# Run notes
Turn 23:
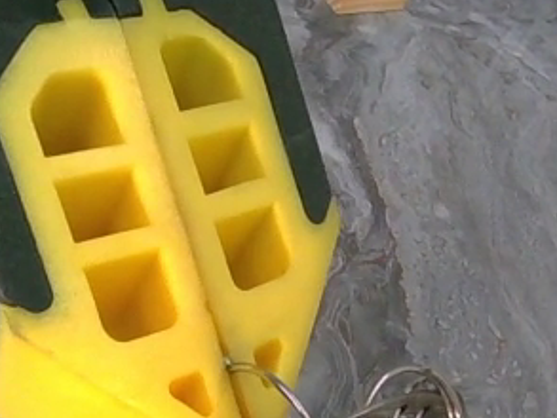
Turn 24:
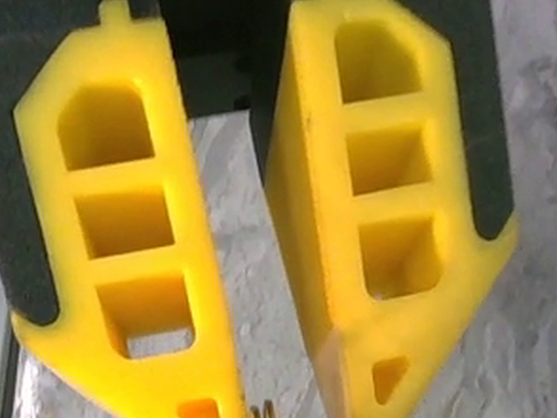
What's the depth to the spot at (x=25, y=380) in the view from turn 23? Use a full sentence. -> The camera sees the spot at (x=25, y=380) in the view from turn 23 at a depth of 0.091 m.
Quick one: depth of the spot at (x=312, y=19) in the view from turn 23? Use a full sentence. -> The spot at (x=312, y=19) in the view from turn 23 has a depth from the camera of 0.550 m.
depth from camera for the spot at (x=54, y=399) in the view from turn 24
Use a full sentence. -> Along the camera's viewing axis, the spot at (x=54, y=399) in the view from turn 24 is 0.303 m out.
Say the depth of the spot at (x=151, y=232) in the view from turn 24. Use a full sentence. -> The spot at (x=151, y=232) in the view from turn 24 has a depth from the camera of 0.100 m.
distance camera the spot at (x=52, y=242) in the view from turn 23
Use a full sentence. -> The depth of the spot at (x=52, y=242) in the view from turn 23 is 0.088 m.
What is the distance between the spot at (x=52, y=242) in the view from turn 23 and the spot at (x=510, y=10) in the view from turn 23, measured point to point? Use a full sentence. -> The distance separating the spot at (x=52, y=242) in the view from turn 23 and the spot at (x=510, y=10) in the view from turn 23 is roughly 0.608 m.
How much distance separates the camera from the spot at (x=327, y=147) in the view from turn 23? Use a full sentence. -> The depth of the spot at (x=327, y=147) in the view from turn 23 is 0.460 m.
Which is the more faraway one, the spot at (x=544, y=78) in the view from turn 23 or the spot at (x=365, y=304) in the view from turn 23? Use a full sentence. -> Given the spot at (x=544, y=78) in the view from turn 23 and the spot at (x=365, y=304) in the view from turn 23, the farther one from the lens is the spot at (x=544, y=78) in the view from turn 23.
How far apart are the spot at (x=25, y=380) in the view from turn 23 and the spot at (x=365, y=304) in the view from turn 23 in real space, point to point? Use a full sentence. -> The spot at (x=365, y=304) in the view from turn 23 lies at a distance from the spot at (x=25, y=380) in the view from turn 23 of about 0.303 m.
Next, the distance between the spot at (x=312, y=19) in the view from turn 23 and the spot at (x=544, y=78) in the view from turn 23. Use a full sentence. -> Taking depth into account, the spot at (x=312, y=19) in the view from turn 23 and the spot at (x=544, y=78) in the view from turn 23 are 0.181 m apart.
